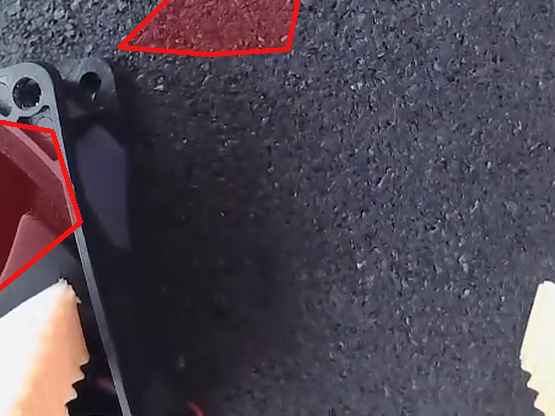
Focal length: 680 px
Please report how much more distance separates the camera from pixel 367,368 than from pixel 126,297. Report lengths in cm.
2.2 cm
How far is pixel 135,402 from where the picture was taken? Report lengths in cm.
10.6 cm
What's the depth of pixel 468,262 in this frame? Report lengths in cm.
12.6 cm
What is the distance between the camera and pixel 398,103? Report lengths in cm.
12.0 cm
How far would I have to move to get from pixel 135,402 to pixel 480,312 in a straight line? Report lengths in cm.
6.8 cm
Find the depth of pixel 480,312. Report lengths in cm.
12.8 cm
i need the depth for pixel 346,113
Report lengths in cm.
12.1 cm
